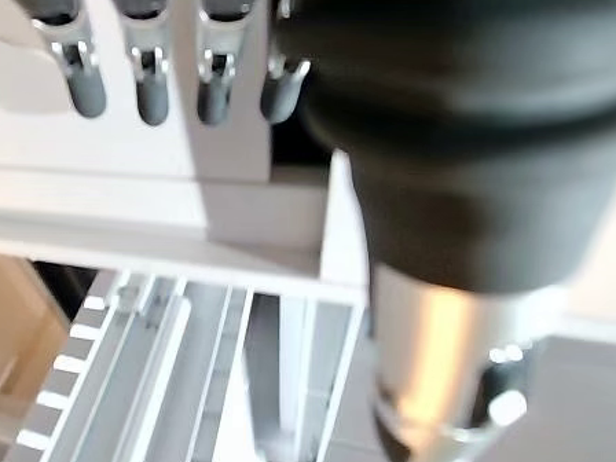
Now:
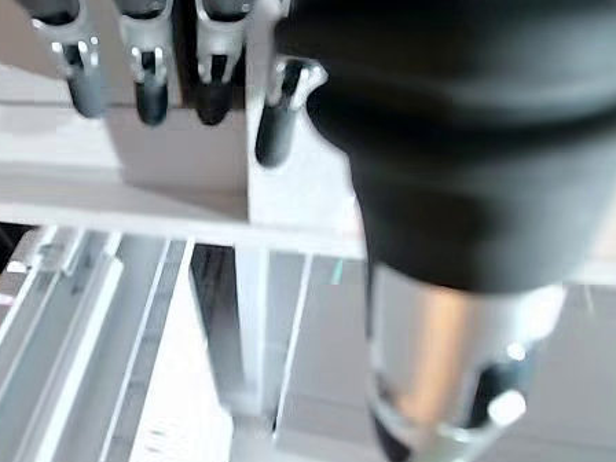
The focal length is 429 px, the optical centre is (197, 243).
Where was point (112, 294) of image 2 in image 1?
[183, 332]
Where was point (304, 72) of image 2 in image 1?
hidden
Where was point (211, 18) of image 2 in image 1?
on the gripper
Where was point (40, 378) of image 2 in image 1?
[124, 404]
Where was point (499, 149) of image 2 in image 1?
on the gripper
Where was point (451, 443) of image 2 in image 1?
on the gripper
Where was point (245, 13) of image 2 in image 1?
on the gripper
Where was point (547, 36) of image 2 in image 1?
on the gripper
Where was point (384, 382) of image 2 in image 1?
on the gripper
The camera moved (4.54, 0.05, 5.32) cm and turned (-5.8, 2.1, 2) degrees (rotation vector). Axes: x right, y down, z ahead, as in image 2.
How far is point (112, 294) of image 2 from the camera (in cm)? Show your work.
In image 1: (183, 332)
Lens distortion: small
Without the rotation = (183, 332) rotated by (5.8, -2.1, -2) degrees = (170, 288)
Disparity in x = 170 - 112 = 58 px
Pixels from centre = 170 - 197 = -27 px
Depth = (focal length * move right - pixels from centre * move ahead) / disparity = (429 * 4.54 - (-27) * 5.32) / 58 = (1947.66 - (-143.64)) / 58 = 2091.3 / 58 = 36.1 cm
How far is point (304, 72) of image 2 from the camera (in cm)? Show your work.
In image 1: hidden, so can't triangulate
Depth: about 12.6 cm
